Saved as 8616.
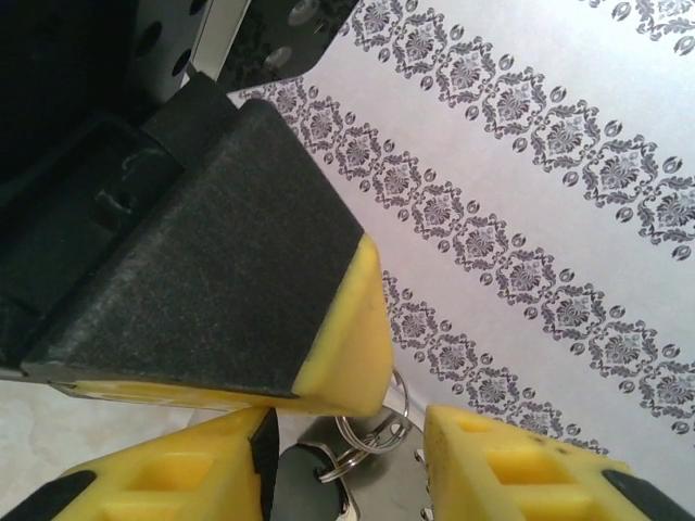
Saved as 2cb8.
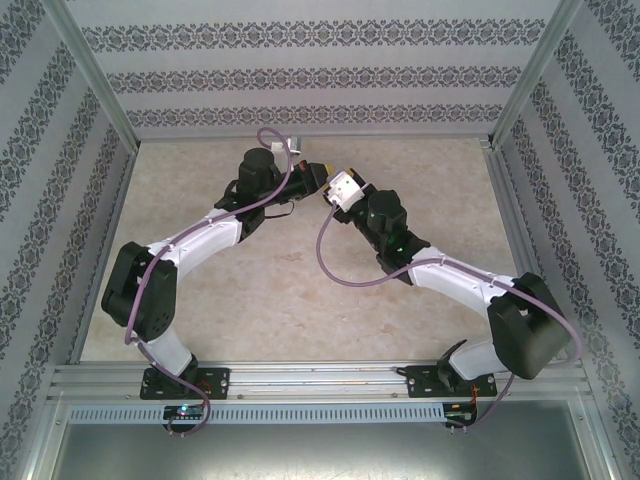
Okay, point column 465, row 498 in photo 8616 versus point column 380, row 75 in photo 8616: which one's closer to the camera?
point column 465, row 498 in photo 8616
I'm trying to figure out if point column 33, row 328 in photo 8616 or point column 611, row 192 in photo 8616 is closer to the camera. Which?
point column 33, row 328 in photo 8616
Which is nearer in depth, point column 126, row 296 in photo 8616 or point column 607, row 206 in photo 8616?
point column 126, row 296 in photo 8616
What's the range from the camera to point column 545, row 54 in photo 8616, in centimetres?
approx. 41.0 cm
